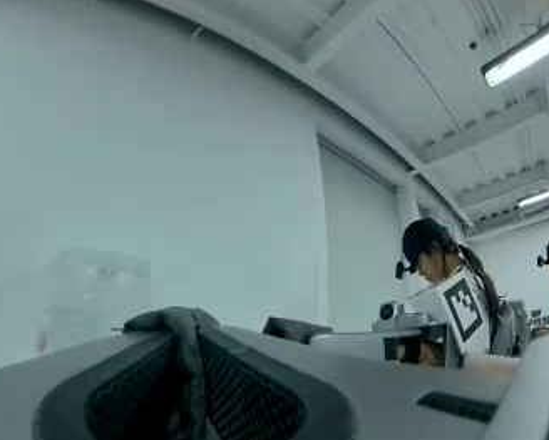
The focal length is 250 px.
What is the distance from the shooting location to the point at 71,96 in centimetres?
74.5

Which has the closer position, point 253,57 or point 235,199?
point 235,199

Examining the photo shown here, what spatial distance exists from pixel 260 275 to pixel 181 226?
0.422 m

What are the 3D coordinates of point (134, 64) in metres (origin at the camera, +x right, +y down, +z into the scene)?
(-0.656, -0.799, 0.996)

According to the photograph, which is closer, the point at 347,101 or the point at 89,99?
the point at 89,99

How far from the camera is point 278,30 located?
61.13 inches

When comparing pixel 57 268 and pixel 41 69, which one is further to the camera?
pixel 41 69

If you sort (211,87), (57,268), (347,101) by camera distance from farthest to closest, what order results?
(347,101) > (211,87) > (57,268)

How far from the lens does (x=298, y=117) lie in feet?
5.809

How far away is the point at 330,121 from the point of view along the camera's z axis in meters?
2.072

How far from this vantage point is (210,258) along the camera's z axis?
3.262ft

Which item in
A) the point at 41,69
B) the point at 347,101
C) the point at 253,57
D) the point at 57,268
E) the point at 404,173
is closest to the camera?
the point at 57,268

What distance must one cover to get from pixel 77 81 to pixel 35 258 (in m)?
0.799

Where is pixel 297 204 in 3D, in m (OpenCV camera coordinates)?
(0.127, -0.084, 1.455)

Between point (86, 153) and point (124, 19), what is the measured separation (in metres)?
0.980

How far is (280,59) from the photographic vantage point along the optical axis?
1.574m

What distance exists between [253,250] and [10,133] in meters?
1.132

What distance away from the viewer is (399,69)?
6.282ft

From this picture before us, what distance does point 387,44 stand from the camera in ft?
5.570

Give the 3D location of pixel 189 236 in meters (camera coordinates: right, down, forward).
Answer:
(-0.329, 0.070, 0.959)

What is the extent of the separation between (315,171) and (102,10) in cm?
165.9

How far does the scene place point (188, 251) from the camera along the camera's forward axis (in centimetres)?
93.9

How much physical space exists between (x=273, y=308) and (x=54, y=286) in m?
0.908
